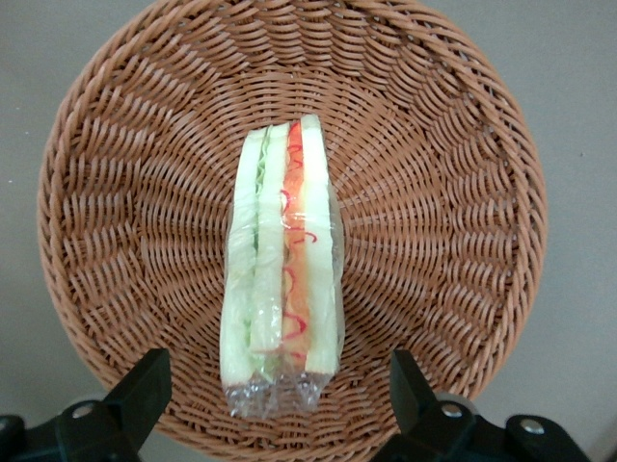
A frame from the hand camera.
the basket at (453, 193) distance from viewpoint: 243 mm
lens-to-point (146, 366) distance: 131 mm
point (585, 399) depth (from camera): 278 mm
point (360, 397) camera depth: 252 mm
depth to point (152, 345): 256 mm
